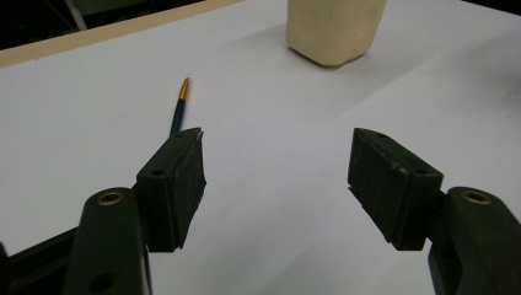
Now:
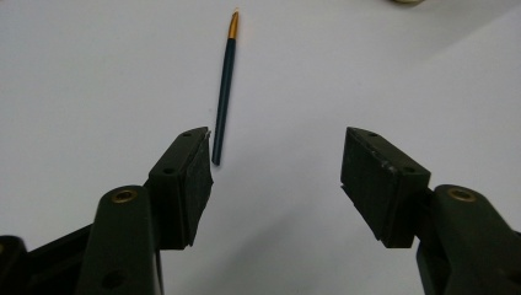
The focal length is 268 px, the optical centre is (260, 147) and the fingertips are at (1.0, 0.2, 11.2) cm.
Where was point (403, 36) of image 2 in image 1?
[330, 91]
